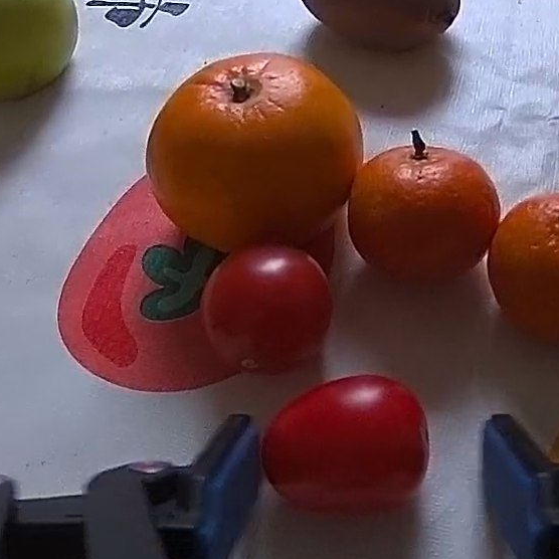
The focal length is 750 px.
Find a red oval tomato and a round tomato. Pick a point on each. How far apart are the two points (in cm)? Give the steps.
Red oval tomato: at (347, 442), depth: about 12.9 cm
Round tomato: at (268, 309), depth: about 17.1 cm
Difference in the image plane: about 2.8 cm
Depth difference = 17.1 - 12.9 = 4.2 cm
Straight-line distance = sqrt(difference in the image plane^2 + depth difference^2) = sqrt(2.8^2 + 4.2^2) = 5.0 cm
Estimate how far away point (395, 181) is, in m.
0.18
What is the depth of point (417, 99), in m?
0.24
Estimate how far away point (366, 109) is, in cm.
24.2
